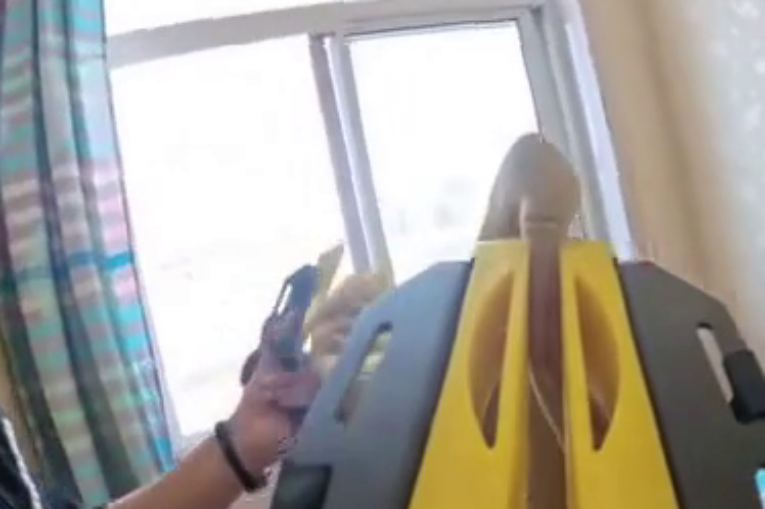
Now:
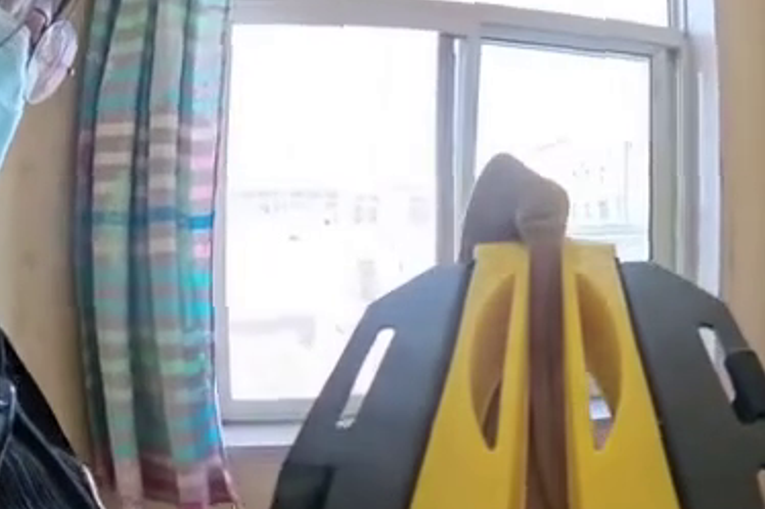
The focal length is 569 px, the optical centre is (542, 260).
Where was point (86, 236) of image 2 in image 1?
[12, 299]
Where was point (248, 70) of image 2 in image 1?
[133, 107]
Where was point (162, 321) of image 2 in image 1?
[102, 361]
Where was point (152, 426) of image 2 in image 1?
[116, 467]
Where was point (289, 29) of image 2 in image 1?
[165, 61]
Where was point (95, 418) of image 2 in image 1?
[51, 472]
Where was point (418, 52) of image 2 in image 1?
[291, 58]
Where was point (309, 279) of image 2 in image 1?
[232, 298]
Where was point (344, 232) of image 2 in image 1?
[256, 245]
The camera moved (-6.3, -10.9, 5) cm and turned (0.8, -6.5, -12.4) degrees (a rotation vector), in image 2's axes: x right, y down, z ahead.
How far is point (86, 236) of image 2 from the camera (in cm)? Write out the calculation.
Same point in image 1: (12, 299)
Lens distortion: too large to triangulate
Depth by eye ≈ 121.4 cm
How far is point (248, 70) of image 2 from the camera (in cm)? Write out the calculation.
Same point in image 1: (133, 107)
Lens distortion: too large to triangulate
Depth by eye ≈ 159.5 cm
